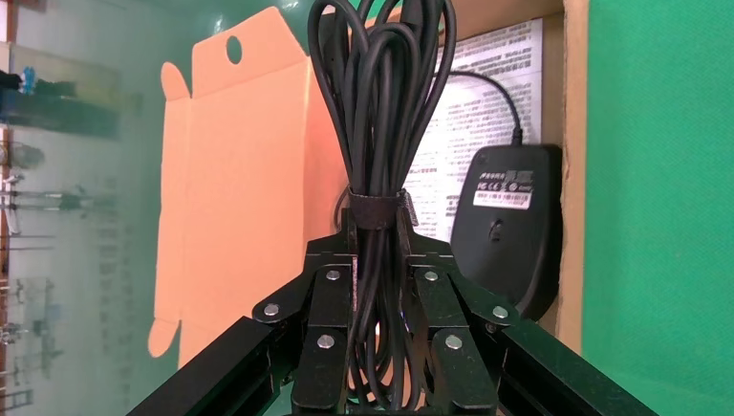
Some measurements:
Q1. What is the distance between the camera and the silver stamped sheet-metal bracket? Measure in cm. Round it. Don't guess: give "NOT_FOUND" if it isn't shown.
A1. NOT_FOUND

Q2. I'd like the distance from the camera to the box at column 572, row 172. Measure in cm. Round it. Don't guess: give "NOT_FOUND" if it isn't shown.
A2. 21 cm

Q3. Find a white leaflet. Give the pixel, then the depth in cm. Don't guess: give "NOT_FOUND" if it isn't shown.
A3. column 482, row 124, 26 cm

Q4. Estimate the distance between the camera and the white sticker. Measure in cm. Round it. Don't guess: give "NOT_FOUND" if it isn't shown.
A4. 23 cm

